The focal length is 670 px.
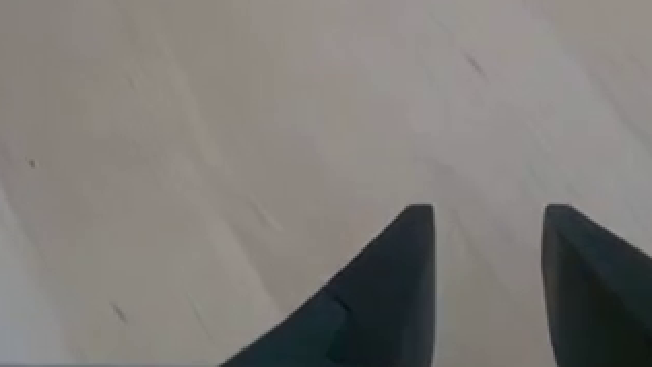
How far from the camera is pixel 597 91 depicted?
163 millimetres

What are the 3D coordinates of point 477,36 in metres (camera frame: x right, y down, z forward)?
(0.040, -0.039, 0.172)

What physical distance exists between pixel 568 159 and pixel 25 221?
144mm

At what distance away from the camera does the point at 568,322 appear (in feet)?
0.29

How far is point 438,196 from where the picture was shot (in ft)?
0.55

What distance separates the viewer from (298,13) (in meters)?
0.18

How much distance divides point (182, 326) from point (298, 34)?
0.268ft

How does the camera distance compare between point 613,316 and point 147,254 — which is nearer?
point 613,316

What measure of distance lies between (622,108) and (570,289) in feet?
0.30

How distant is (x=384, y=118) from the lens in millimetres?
174

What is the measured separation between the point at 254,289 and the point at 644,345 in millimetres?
120

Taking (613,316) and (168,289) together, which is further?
(168,289)

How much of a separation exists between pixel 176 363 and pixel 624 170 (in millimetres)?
121

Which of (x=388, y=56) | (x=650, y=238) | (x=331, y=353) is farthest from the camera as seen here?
(x=388, y=56)

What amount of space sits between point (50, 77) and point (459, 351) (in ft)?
0.44

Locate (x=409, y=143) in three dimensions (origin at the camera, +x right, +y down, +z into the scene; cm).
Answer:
(2.2, -1.1, 17.2)

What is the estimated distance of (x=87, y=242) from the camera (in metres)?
0.19

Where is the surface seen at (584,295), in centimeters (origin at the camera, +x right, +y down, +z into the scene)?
(3.3, 1.4, 8.3)

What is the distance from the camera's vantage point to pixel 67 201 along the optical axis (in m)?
0.19

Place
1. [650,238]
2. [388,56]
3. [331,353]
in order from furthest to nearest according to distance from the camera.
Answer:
1. [388,56]
2. [650,238]
3. [331,353]

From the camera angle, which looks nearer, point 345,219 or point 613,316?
point 613,316

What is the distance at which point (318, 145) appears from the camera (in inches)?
6.98

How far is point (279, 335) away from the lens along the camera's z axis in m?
0.07
